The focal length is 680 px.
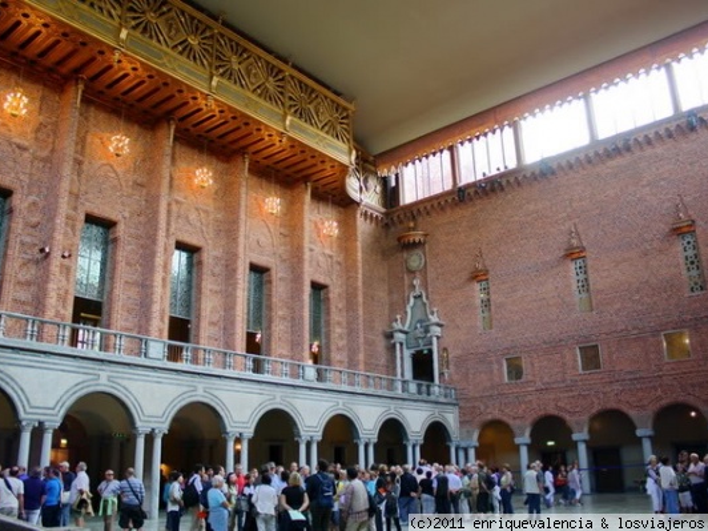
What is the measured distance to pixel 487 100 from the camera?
28582 millimetres

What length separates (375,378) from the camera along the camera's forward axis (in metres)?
28.2

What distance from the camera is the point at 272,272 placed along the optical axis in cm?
2555

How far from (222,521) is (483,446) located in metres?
20.1

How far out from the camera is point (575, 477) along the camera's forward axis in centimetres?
2199

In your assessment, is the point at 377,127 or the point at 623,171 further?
the point at 377,127

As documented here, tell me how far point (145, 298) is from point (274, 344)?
18.9ft

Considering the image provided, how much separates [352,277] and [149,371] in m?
12.6

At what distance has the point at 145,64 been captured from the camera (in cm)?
1962

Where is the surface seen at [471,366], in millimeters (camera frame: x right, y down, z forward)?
(4848, 4167, 28018)

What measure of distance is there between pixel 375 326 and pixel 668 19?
16.3 m

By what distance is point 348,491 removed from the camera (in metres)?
10.5

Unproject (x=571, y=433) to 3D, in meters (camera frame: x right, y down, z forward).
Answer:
(8.62, 6.65, 27.05)

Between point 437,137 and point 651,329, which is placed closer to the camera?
point 651,329

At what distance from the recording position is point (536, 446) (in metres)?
27.7

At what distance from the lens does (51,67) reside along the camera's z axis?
64.2 feet

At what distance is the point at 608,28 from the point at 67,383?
21.4 meters

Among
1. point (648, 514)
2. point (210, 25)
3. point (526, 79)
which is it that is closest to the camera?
point (648, 514)

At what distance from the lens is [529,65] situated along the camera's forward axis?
26592 millimetres

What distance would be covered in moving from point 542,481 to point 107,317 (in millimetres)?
13990

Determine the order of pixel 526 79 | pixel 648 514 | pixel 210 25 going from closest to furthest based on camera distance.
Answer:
pixel 648 514 → pixel 210 25 → pixel 526 79

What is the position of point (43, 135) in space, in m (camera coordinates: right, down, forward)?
(-9.02, -3.78, 19.46)

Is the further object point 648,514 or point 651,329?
point 651,329
